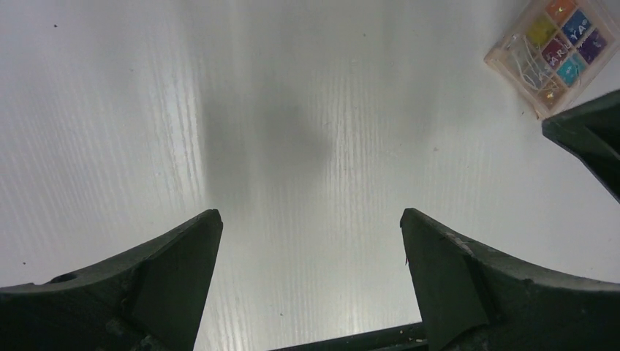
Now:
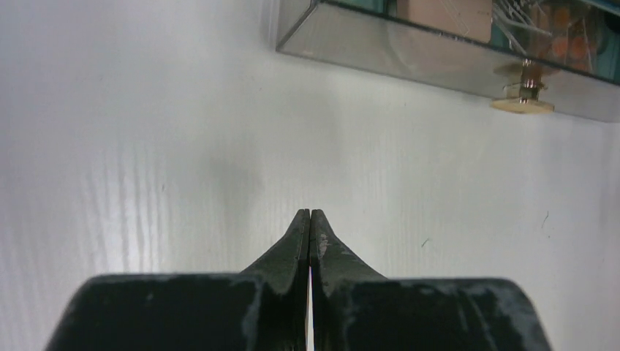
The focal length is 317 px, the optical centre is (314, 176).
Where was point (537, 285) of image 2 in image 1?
out of view
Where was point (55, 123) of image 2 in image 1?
out of view
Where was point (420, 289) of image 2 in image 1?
on the gripper
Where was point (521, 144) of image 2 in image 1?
out of view
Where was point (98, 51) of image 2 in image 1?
out of view
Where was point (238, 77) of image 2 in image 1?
out of view
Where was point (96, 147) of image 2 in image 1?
out of view
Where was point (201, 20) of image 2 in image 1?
out of view
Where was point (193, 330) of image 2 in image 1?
on the gripper
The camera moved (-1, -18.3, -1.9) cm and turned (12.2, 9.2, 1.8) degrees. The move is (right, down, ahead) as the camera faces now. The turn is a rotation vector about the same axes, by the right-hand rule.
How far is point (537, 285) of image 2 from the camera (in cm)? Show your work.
Same point in image 1: out of view, so can't triangulate
Estimated depth ~ 29.3 cm
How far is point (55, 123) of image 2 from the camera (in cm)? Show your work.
Same point in image 1: out of view, so can't triangulate
Estimated depth ~ 15.8 cm
